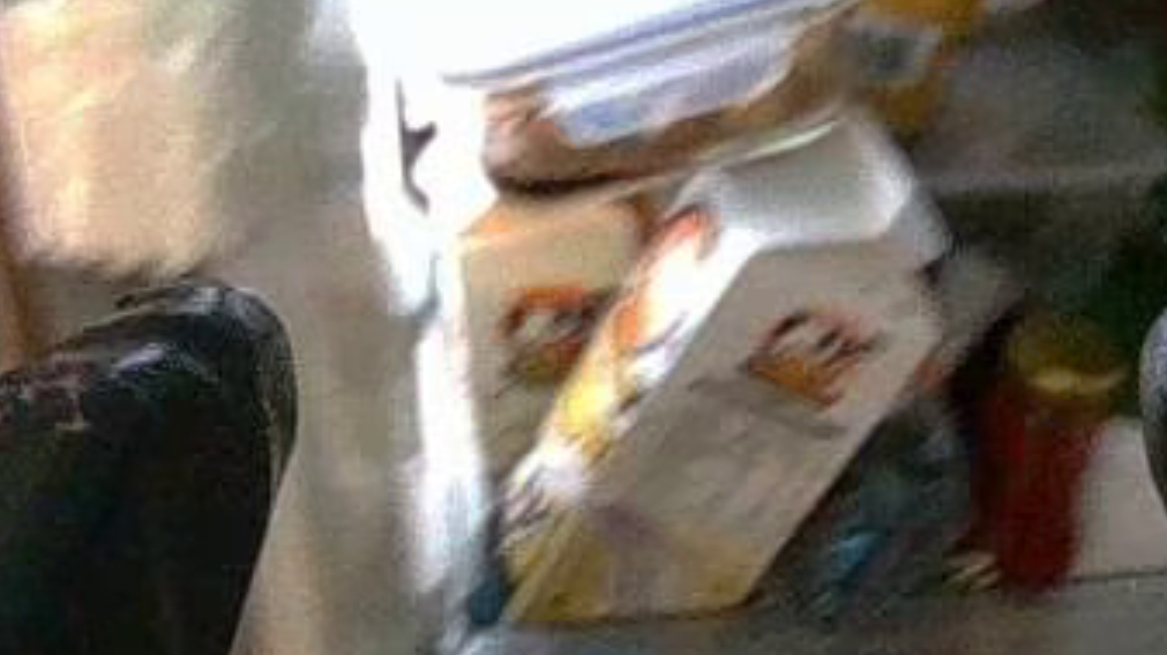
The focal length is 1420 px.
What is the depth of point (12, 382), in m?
0.079
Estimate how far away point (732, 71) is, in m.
0.401
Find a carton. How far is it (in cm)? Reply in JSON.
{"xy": [770, 324], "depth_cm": 41.3}
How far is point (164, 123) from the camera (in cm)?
19.3
